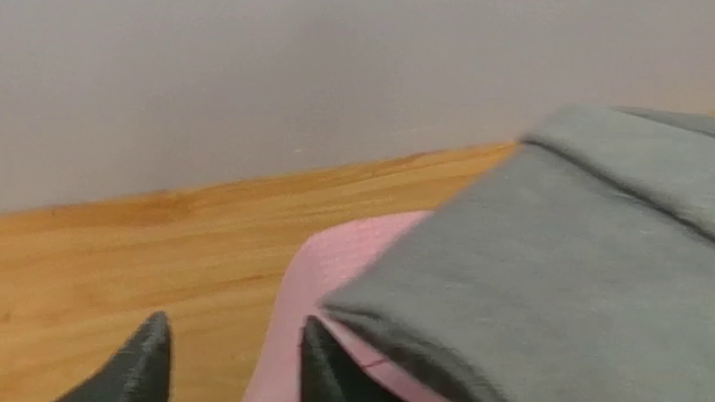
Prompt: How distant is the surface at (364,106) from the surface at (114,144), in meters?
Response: 0.180 m.

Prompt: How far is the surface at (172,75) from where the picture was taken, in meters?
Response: 0.479 m.

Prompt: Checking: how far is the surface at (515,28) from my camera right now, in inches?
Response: 21.3 in.

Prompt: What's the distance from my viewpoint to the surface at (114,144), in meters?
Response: 0.508 m.

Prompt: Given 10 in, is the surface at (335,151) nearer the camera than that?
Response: Nope.

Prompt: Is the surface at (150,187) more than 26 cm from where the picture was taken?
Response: Yep.

